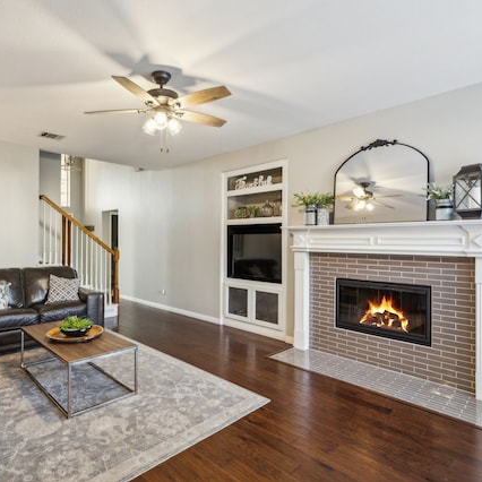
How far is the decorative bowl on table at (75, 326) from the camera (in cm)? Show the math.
Opposite edges: (60, 323), (90, 329)
True size ≈ 28.6 cm
Size in the image = √((90 - 60)² + (329 - 323)²) = 31 px
Focal length ≈ 340 px
Distance = focal length · true size / size in the image = 340 · 28.6 / 31 = 313.7 cm
